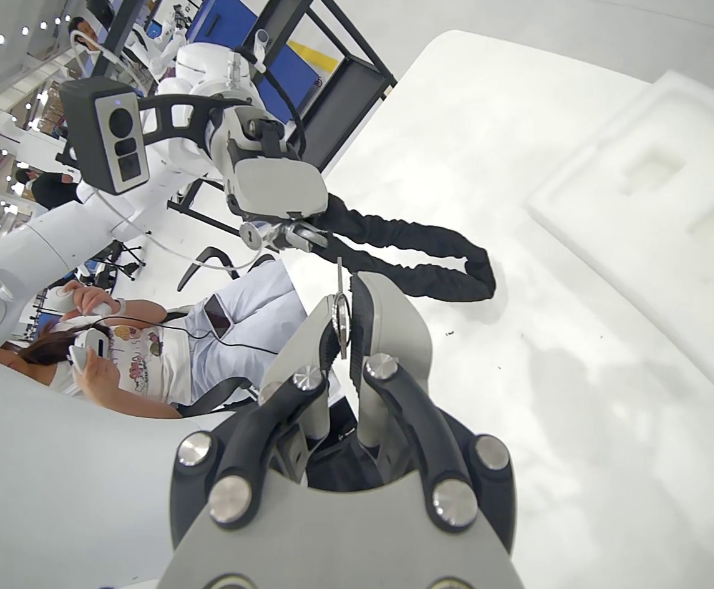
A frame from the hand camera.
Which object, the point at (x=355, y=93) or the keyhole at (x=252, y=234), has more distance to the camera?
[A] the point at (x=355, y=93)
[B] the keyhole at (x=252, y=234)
A
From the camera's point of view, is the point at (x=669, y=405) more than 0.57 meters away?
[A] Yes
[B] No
B
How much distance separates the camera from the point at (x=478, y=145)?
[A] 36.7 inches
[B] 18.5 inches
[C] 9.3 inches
B
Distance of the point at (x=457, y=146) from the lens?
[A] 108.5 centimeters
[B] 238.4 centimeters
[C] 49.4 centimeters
C
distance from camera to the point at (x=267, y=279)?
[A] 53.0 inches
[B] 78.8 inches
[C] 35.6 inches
C
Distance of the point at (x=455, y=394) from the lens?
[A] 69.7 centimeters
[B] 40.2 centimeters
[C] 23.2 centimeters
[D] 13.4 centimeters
B
